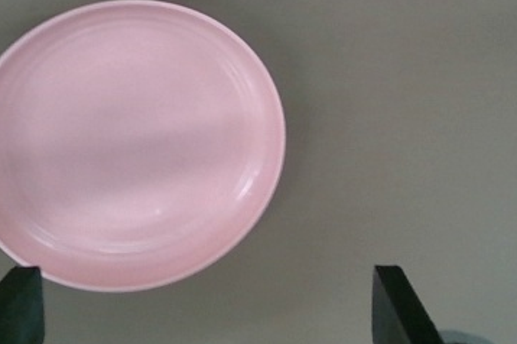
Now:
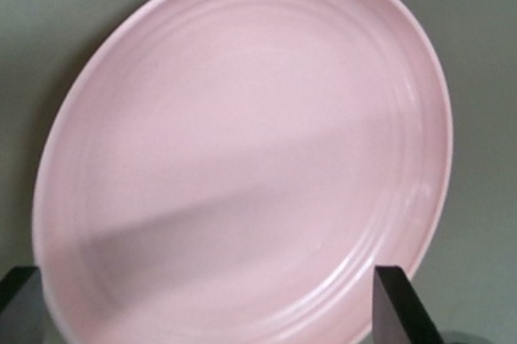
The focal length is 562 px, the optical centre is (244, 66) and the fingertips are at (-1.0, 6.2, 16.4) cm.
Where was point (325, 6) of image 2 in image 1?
[179, 27]
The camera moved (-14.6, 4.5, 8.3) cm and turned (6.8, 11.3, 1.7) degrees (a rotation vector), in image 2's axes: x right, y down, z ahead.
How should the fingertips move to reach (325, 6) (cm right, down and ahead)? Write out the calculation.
Match in image 1: (179, 27)
Lens distortion: small
Without the rotation = (179, 27) rotated by (-6.8, -11.3, -1.7) degrees = (62, 97)
Parallax in x = 62 - 325 = -263 px
Pixels from centre = 62 - 244 = -182 px
Depth = (focal length × move right - pixels from centre × move ahead) / parallax = (562 × (-14.6) - (-182) × 8.3) / (-263) = (-8205.2 - (-1510.6)) / (-263) = -6694.6 / (-263) = 25.5 cm
Right of the camera = (x - centre x) × depth / focal length = (325 - 244) × 25.5 / 562 = 3.7 cm
Down from the camera = (y - centre y) × depth / focal length = (6 - 66) × 25.5 / 562 = -2.7 cm
From the fingertips = (right, down, depth) - fingertips = (3.7, -2.7, 25.5) - (-1.0, 6.2, 16.4) = (4.7, -8.9, 9.1) cm
Between the fingers? no
